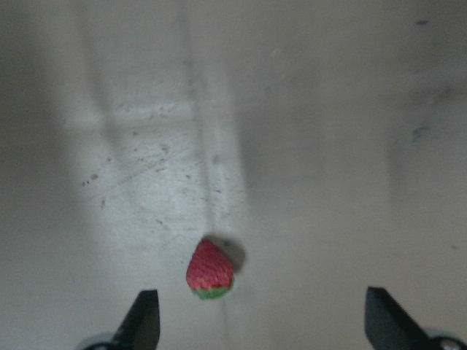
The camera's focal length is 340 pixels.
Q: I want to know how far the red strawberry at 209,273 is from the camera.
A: 0.210 meters.
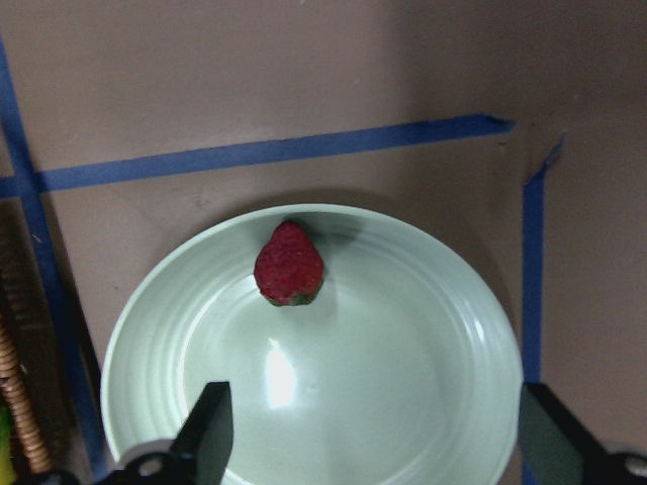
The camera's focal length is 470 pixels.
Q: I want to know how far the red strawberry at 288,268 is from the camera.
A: 0.197 meters.
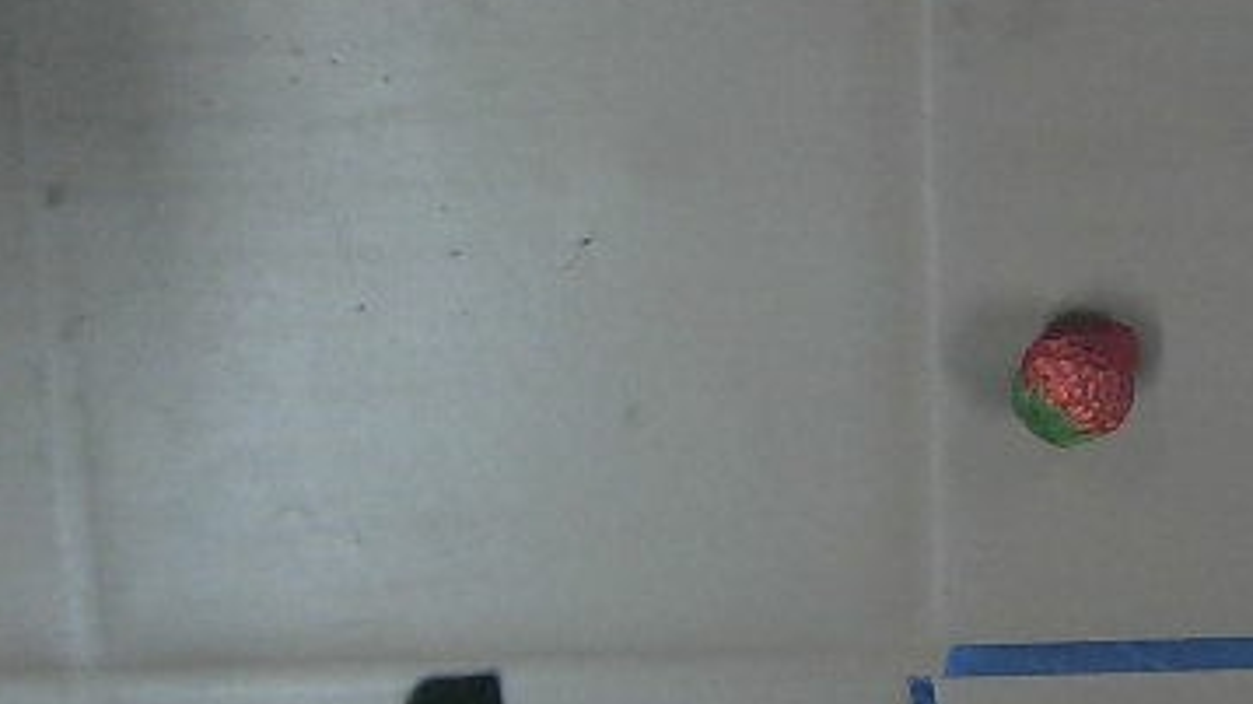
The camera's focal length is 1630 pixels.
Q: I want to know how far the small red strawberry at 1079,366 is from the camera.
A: 0.419 meters.
